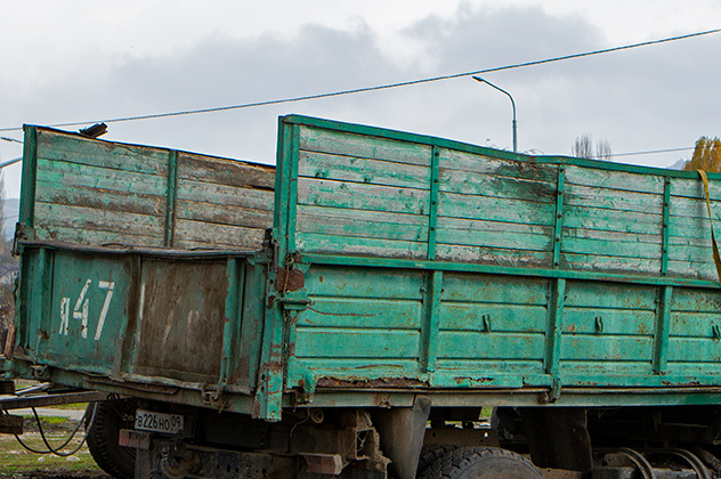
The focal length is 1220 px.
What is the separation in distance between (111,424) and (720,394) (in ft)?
18.2

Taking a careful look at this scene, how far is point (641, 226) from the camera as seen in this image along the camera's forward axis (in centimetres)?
745

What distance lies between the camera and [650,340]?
751 cm

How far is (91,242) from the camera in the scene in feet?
26.6

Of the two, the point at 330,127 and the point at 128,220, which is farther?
the point at 128,220

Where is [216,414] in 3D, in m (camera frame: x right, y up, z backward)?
(-0.84, -1.02, -7.19)

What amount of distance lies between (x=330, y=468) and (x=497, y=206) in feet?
5.73

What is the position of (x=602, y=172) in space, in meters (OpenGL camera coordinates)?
(1.46, 0.40, -7.30)

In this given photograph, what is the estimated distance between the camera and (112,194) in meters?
8.29

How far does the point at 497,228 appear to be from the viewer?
6844 mm

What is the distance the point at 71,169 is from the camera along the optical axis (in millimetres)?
8086

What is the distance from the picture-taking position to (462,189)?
675 centimetres

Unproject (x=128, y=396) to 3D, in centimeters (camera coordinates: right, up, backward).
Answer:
(-133, -91, -717)

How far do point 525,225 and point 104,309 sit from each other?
8.03 feet

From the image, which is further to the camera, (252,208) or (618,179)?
(252,208)

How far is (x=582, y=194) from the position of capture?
721 centimetres

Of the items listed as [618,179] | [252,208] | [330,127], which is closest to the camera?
[330,127]

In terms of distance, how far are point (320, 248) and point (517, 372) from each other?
150 cm

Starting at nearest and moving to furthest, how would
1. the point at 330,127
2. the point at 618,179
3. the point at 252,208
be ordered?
1. the point at 330,127
2. the point at 618,179
3. the point at 252,208

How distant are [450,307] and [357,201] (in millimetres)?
821

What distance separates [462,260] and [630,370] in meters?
1.49

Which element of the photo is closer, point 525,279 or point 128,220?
point 525,279

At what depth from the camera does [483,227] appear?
6.79 meters
